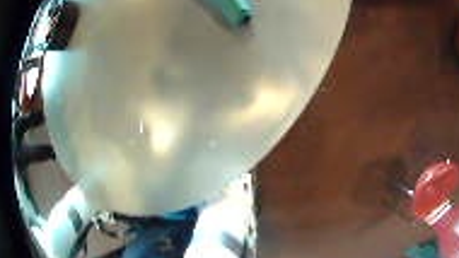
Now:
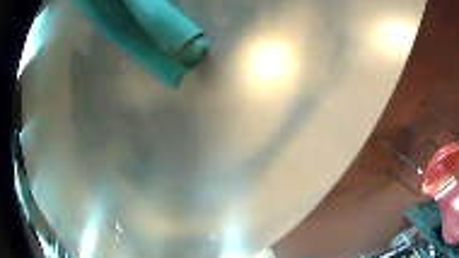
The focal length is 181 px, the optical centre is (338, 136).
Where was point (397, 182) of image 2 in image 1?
[395, 214]
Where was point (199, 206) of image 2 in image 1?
[218, 105]
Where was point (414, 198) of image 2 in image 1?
[414, 234]
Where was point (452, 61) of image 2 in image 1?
[436, 95]
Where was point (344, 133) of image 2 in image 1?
[306, 72]
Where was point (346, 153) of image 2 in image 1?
[308, 86]
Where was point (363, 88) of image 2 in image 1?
[315, 49]
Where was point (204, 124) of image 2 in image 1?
[240, 53]
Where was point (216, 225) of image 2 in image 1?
[222, 126]
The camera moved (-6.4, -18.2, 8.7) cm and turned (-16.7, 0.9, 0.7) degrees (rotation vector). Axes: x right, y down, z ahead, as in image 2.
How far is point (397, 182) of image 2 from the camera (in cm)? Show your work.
Same point in image 1: (395, 214)
Lens distortion: too large to triangulate
Depth by eye ≈ 170.7 cm
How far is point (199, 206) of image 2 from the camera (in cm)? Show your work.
Same point in image 1: (218, 105)
Lens distortion: too large to triangulate
Depth by eye ≈ 13.7 cm
